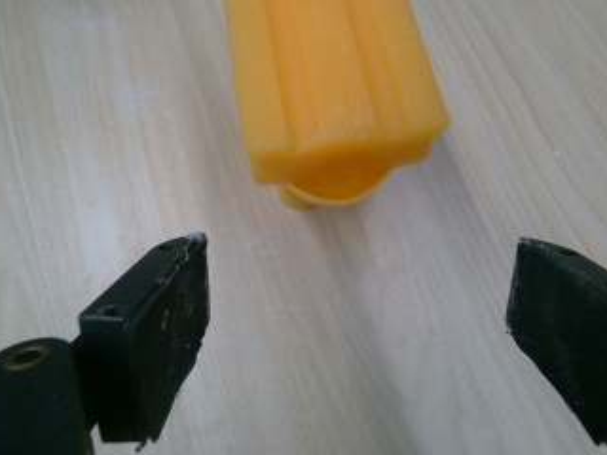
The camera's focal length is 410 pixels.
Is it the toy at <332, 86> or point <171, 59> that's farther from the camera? point <171, 59>
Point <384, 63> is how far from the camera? 146 millimeters
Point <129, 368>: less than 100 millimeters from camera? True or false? true
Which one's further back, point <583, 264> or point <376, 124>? point <376, 124>
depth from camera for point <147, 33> 257 millimeters
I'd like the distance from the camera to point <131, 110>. 240 millimeters
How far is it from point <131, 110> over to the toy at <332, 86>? 147 millimeters
